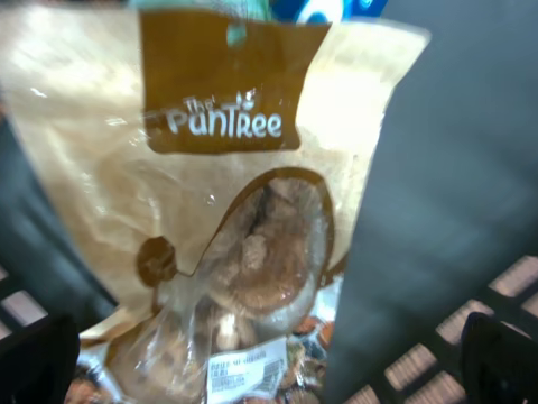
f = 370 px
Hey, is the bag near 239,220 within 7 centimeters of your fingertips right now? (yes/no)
no
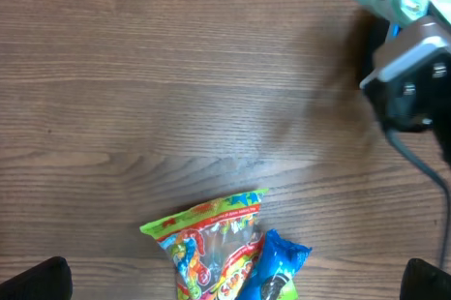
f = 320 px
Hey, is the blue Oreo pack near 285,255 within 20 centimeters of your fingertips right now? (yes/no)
no
